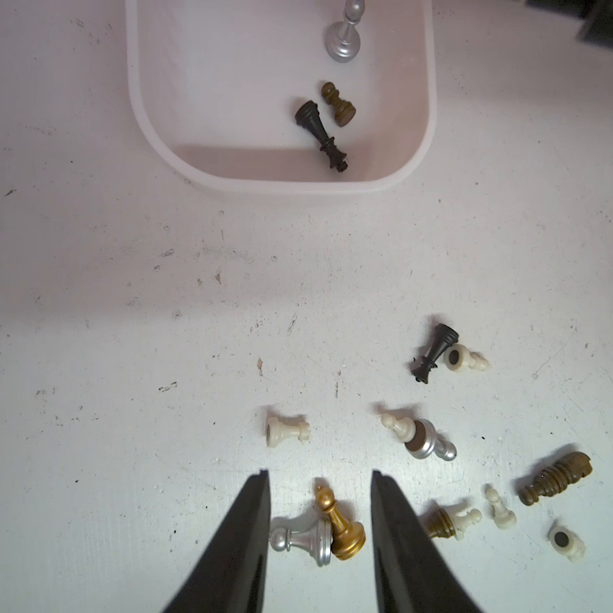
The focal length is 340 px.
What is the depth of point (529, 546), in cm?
26.4
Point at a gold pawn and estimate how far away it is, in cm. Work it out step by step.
Position in the image: (344, 109)
Endpoints: (321, 89), (350, 120)
Span in pixels = sqrt((350 - 321)^2 + (120 - 89)^2) = 42 px
Real span: about 2.8 cm
Distance from the camera = focal length * real span / span in pixels = 340 * 2.8 / 42 = 22.7 cm
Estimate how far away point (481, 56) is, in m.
0.28
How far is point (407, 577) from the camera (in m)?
0.06
